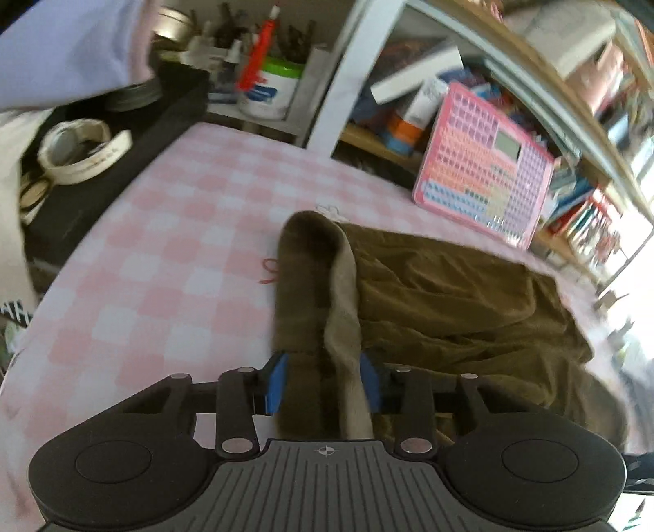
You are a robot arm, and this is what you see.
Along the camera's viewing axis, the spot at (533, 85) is 16.5 inches out.
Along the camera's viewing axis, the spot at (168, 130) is 11.6 inches out.
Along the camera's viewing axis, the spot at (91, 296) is 6.5 inches out.
